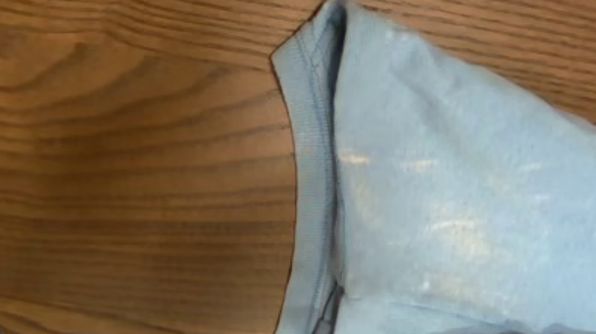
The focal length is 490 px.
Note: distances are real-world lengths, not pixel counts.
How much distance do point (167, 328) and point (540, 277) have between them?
6.80 inches

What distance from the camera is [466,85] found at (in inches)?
8.51

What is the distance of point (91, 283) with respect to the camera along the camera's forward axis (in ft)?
0.712

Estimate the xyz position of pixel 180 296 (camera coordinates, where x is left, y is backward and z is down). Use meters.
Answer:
(0.055, -0.223, 0.061)

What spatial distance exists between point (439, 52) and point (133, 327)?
0.184m

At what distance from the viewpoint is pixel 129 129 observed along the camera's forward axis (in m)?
0.210

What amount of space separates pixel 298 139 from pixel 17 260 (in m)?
0.140

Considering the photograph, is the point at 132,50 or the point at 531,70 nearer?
the point at 132,50

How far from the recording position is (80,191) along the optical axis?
0.692 feet

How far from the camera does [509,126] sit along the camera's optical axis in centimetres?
22.1

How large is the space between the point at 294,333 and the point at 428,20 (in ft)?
0.499

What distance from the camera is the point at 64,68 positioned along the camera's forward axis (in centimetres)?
20.3

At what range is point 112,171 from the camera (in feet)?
0.694

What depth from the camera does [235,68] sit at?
0.697ft

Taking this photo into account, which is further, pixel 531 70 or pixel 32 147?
pixel 531 70

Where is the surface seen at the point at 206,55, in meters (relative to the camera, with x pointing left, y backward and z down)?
(0.040, -0.210, -0.048)

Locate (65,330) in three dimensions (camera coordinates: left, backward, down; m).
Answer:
(0.109, -0.218, 0.077)

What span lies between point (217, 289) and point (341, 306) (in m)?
0.057

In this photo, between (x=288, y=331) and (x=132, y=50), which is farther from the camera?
(x=288, y=331)

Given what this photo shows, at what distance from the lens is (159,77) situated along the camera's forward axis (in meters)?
0.209

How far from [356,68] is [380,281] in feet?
0.306
